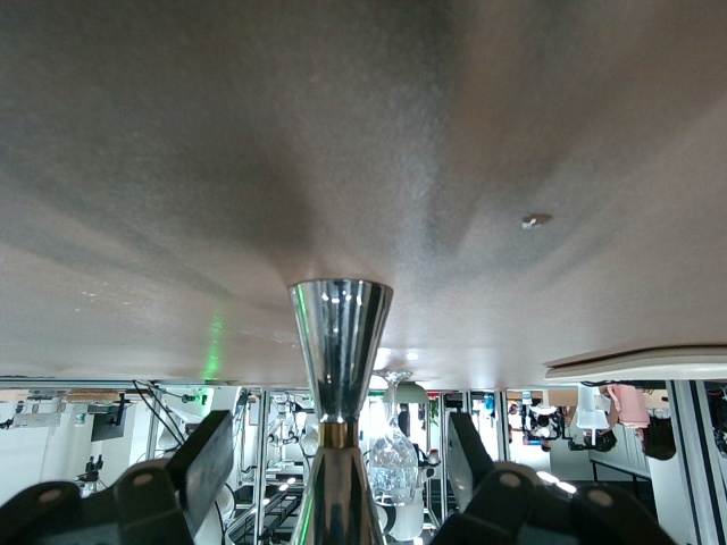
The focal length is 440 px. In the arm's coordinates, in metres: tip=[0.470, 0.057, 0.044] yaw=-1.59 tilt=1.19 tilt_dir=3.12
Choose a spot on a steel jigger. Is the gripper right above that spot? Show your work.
Steel jigger: at (340, 336)
Where the gripper would land: (339, 296)
Error right in the image: about 0.002 m
Error up in the image: about 0.018 m (measured parallel to the ground, though from here the point appears below the landing spot)
Image right, in the arm's axes = (cos(yaw), sin(yaw)) = (cos(-1.59), sin(-1.59)) = (-0.019, -1.000)
Image up, in the arm's axes = (-sin(yaw), cos(yaw)) = (1.000, -0.019)
Move = error right * image right + error up * image up = 0.002 * (-0.019, -1.000) + 0.018 * (1.000, -0.019) = (0.018, -0.002) m
Target = tip + move = (0.470, 0.057) + (0.018, -0.002) = (0.488, 0.055) m
Distance to move = sqrt(0.018^2 + (-0.002)^2) = 0.018 m
Lined up (within 0.02 m)? 0.018 < 0.02, so yes
